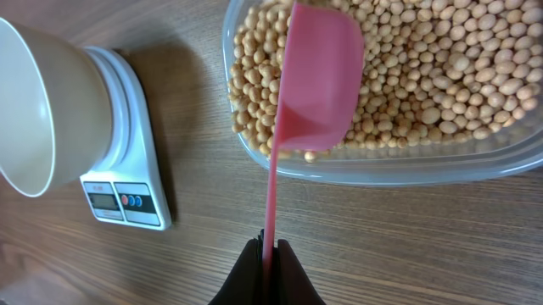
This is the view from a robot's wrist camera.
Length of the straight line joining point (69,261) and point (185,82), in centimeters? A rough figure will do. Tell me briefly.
Straight-line distance, point (69,261) to point (185,82): 45 cm.
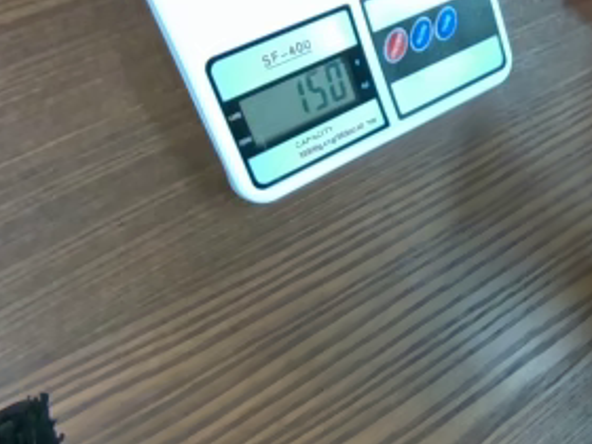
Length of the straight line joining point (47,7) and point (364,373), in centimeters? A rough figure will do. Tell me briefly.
Straight-line distance, point (47,7) to point (364,373): 20 cm.
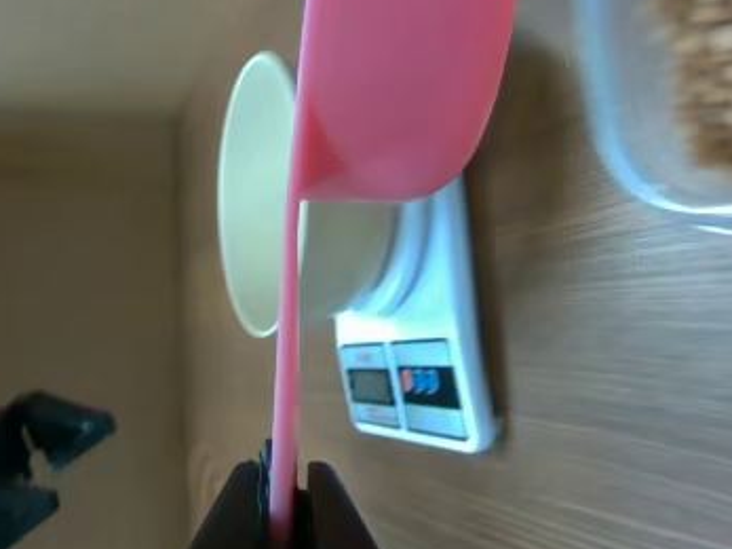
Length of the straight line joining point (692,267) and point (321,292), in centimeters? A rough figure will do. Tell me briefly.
Straight-line distance, point (692,267) to point (321,292): 17 cm.
